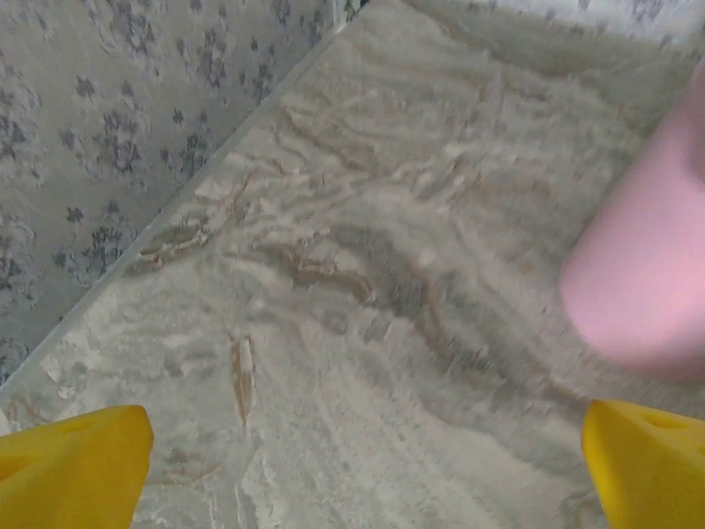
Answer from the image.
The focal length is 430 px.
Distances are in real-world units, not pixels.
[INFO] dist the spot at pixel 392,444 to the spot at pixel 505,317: 103 millimetres
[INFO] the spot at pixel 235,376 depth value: 250 millimetres
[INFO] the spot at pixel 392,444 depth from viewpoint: 228 millimetres
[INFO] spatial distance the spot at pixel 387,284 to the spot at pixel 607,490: 200 millimetres
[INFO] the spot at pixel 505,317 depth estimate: 266 millimetres
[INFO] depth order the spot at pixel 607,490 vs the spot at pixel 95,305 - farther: The spot at pixel 95,305
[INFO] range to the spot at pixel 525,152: 343 millimetres
